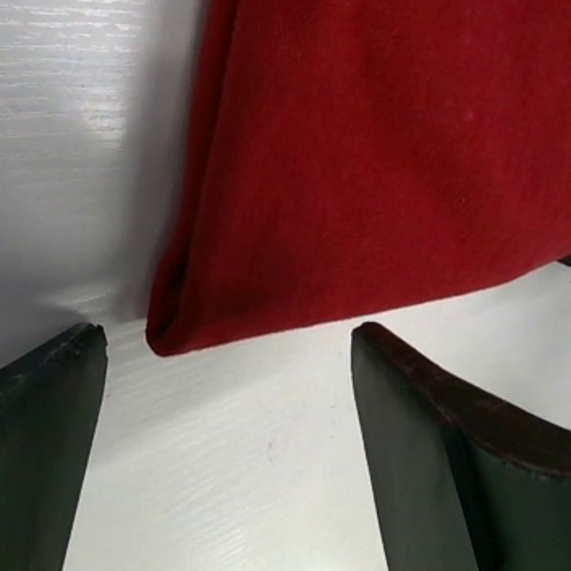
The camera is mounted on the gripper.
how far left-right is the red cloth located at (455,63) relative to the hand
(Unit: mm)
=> 57 millimeters to the right to line up with the red cloth located at (455,63).
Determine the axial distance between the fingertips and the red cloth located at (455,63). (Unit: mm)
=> Close to 52 millimeters.
